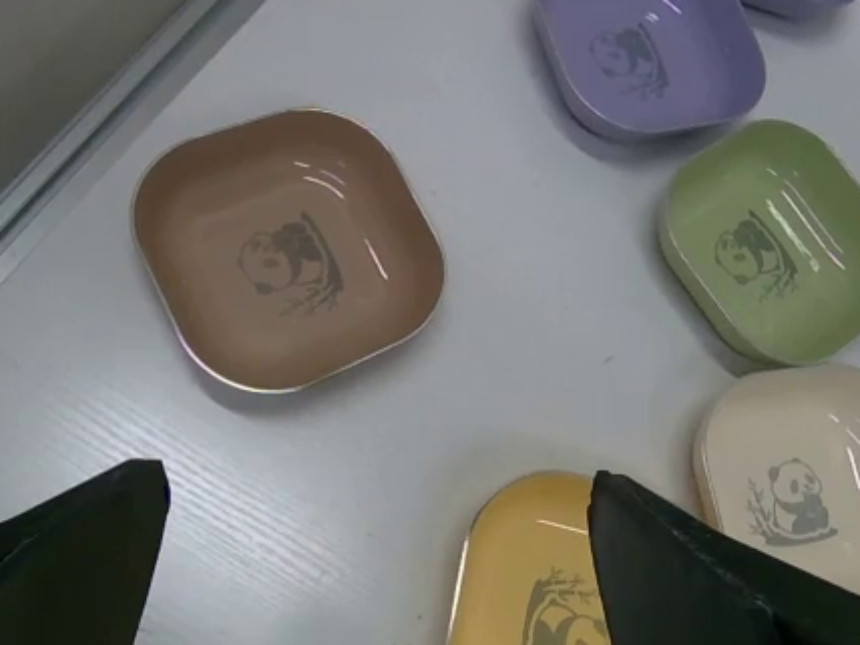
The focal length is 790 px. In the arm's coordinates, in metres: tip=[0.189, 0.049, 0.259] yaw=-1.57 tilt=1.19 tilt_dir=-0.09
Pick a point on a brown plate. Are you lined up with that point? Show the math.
Brown plate: at (286, 240)
Spot straight below the gripper: (276, 579)
Gap right in the picture ≈ -0.005 m
Gap up in the picture ≈ 0.181 m
Picture right, in the arm's axes = (cos(yaw), sin(yaw)) = (cos(-1.57), sin(-1.57)) = (0.001, -1.000)
Picture up, in the arm's axes = (-sin(yaw), cos(yaw)) = (1.000, 0.001)
Move = gap right * picture right + gap up * picture up = -0.005 * (0.001, -1.000) + 0.181 * (1.000, 0.001) = (0.181, 0.005) m
New position = tip + move = (0.189, 0.049) + (0.181, 0.005) = (0.370, 0.054) m
Distance to move = sqrt(0.181^2 + 0.005^2) = 0.181 m
Lined up (within 0.02 m)? 0.181 >= 0.02, so no
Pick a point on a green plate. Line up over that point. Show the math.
Green plate: at (772, 236)
Spot straight below the gripper: (276, 579)
Gap right in the picture ≈ 0.303 m
Gap up in the picture ≈ 0.222 m
Picture right, in the arm's axes = (cos(yaw), sin(yaw)) = (cos(-1.57), sin(-1.57)) = (0.001, -1.000)
Picture up, in the arm's axes = (-sin(yaw), cos(yaw)) = (1.000, 0.001)
Move = gap right * picture right + gap up * picture up = 0.303 * (0.001, -1.000) + 0.222 * (1.000, 0.001) = (0.222, -0.303) m
New position = tip + move = (0.189, 0.049) + (0.222, -0.303) = (0.411, -0.254) m
Distance to move = sqrt(0.222^2 + (-0.303)^2) = 0.376 m
Lined up to begin with (within 0.02 m)? 0.376 >= 0.02, so no
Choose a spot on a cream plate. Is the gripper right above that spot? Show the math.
Cream plate: at (812, 471)
Spot straight below the gripper: (276, 579)
Gap right in the picture ≈ 0.311 m
Gap up in the picture ≈ 0.069 m
Picture right, in the arm's axes = (cos(yaw), sin(yaw)) = (cos(-1.57), sin(-1.57)) = (0.001, -1.000)
Picture up, in the arm's axes = (-sin(yaw), cos(yaw)) = (1.000, 0.001)
Move = gap right * picture right + gap up * picture up = 0.311 * (0.001, -1.000) + 0.069 * (1.000, 0.001) = (0.069, -0.311) m
New position = tip + move = (0.189, 0.049) + (0.069, -0.311) = (0.258, -0.262) m
Distance to move = sqrt(0.069^2 + (-0.311)^2) = 0.319 m
Lined up (within 0.02 m)? 0.319 >= 0.02, so no
